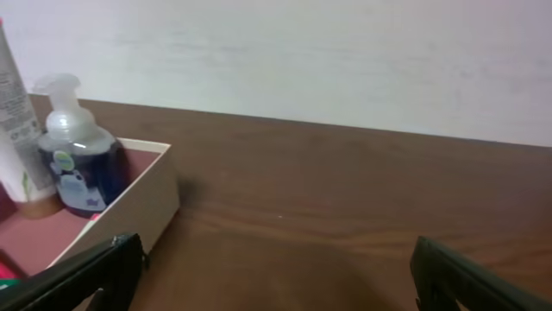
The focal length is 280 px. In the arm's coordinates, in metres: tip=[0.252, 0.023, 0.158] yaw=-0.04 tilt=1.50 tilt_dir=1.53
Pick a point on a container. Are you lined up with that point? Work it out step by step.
Container: at (147, 194)
Going straight down, the gripper lands: below the picture
Error right in the picture ~ -0.124 m
Error up in the picture ~ 0.157 m
Picture right, in the arm's axes = (cos(yaw), sin(yaw)) = (cos(-0.04), sin(-0.04)) = (0.999, -0.040)
Picture up, in the arm's axes = (-sin(yaw), cos(yaw)) = (0.040, 0.999)
Move = error right * picture right + error up * picture up = -0.124 * (0.999, -0.040) + 0.157 * (0.040, 0.999) = (-0.118, 0.162) m
New position = tip + move = (0.252, 0.023) + (-0.118, 0.162) = (0.134, 0.185) m
Distance to move = sqrt((-0.118)**2 + 0.162**2) = 0.200 m
Lined up (within 0.02 m)? 0.200 >= 0.02, so no
